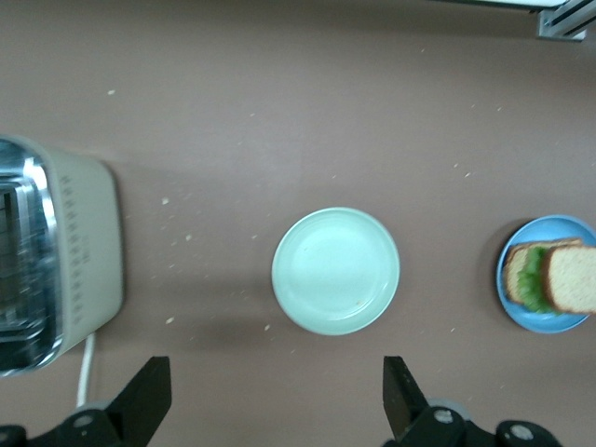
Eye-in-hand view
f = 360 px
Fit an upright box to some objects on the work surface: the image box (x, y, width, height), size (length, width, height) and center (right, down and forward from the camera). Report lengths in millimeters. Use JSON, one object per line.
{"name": "mint green plate", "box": [272, 208, 128, 127], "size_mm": [195, 194, 15], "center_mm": [60, 76, 570]}

